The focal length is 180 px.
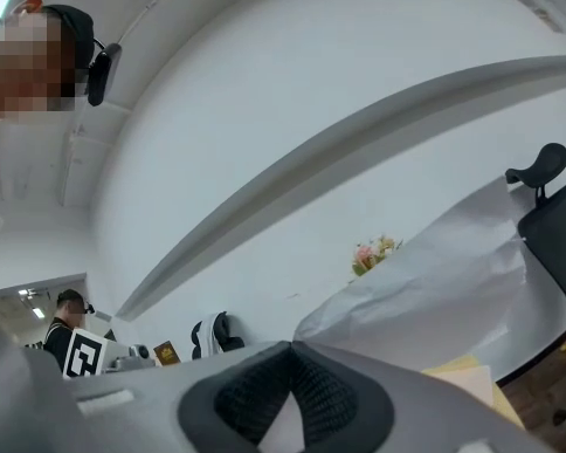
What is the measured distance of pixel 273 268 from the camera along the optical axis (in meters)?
0.857

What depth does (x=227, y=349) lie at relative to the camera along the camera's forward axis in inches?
30.42

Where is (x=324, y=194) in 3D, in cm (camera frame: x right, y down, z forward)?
(18.1, -14.1, 77.0)

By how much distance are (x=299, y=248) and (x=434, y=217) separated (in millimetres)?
592

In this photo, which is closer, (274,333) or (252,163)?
(252,163)

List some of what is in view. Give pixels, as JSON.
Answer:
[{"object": "sheet", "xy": [444, 290]}]

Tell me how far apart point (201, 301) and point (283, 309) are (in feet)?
2.028

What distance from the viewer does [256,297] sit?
0.891 metres

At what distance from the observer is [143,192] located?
3.735 feet

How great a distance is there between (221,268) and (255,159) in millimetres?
639

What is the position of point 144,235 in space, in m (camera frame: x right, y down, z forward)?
(-1.006, 0.037, 1.111)

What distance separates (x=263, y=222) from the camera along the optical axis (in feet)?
2.914

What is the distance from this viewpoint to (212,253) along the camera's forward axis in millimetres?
1031

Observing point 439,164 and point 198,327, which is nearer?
point 439,164

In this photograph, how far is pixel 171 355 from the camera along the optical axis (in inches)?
47.25

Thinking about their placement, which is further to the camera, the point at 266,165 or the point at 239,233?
the point at 239,233

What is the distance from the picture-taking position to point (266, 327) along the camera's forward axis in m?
0.861

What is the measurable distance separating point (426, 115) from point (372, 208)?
1.670 feet
